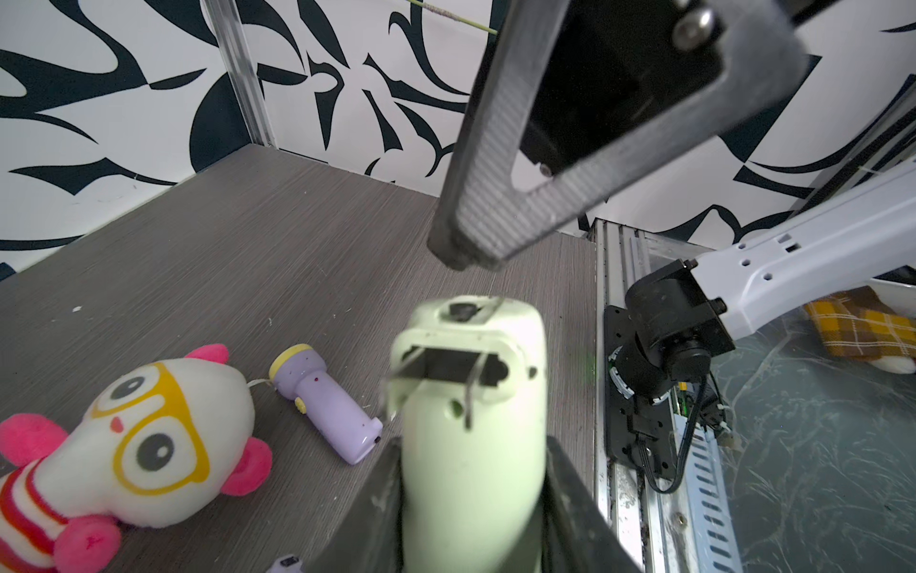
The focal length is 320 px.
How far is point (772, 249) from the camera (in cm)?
25.8
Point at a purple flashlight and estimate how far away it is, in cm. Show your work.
Pixel: (300, 378)
Opposite edges: (280, 355), (371, 448)
Size in the image = sqrt((371 - 280)^2 + (448 - 355)^2) = 130 px
True size ≈ 12.5 cm
Distance from the camera = focal length * true size / size in the image = 320 * 12.5 / 130 = 30.8 cm
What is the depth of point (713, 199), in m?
0.555
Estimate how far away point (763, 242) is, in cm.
26.8
